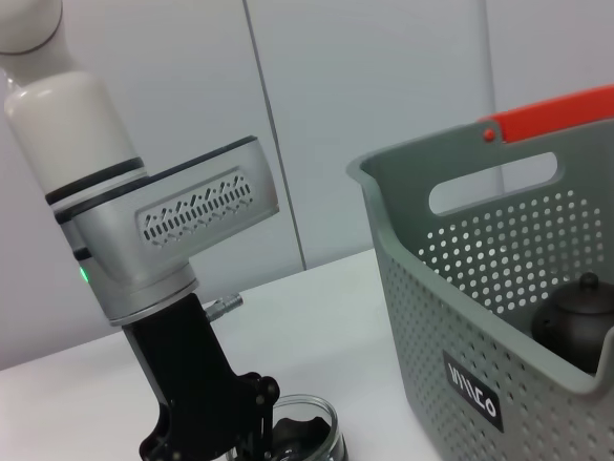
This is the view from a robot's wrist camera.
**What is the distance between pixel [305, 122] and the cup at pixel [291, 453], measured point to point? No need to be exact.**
about 41 centimeters

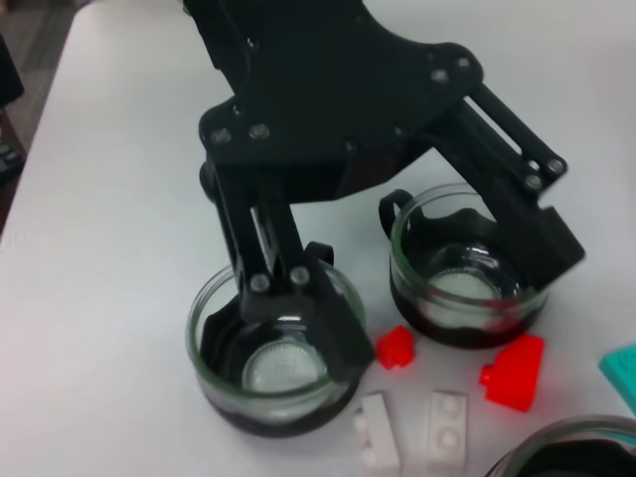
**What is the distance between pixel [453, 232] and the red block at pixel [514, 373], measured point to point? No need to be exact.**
about 8 centimeters

